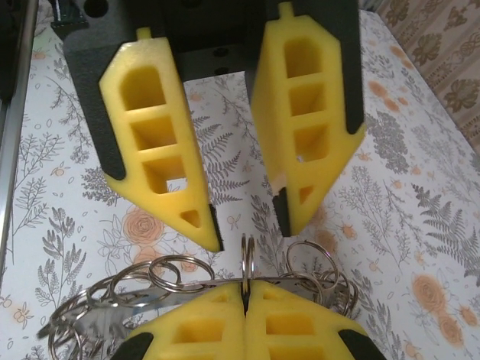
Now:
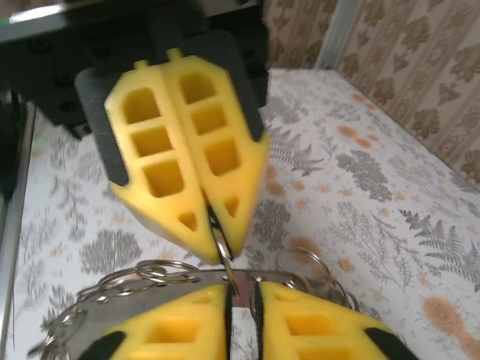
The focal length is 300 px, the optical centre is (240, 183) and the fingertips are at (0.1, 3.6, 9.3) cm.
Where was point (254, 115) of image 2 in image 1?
[356, 102]
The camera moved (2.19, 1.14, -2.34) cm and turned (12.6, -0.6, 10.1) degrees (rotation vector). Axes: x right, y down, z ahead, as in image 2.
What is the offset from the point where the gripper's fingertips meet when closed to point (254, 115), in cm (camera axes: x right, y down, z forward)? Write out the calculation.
Match in image 1: (356, 102)
Lens distortion: small
With the camera's turn undone = (356, 102) rotated by (-12.6, 0.6, -10.1) degrees = (345, 151)
Parallax in x = 345 - 254 = 91 px
Pixels from centre = 345 - 240 = 105 px
Depth = (focal length · move right - pixels from centre · move ahead) / parallax = (300 · 2.19 - 105 · (-2.34)) / 91 = (657 - (-245.7)) / 91 = 902.7 / 91 = 9.9 cm
Right of the camera = (x - centre x) · depth / focal length = (254 - 240) · 9.9 / 300 = 0.5 cm
Down from the camera = (y - centre y) · depth / focal length = (115 - 183) · 9.9 / 300 = -2.2 cm
From the fingertips = (right, down, depth) - fingertips = (0.5, -2.2, 9.9) - (0.1, 3.6, 9.3) = (0.4, -5.8, 0.6) cm
Between the fingers? no
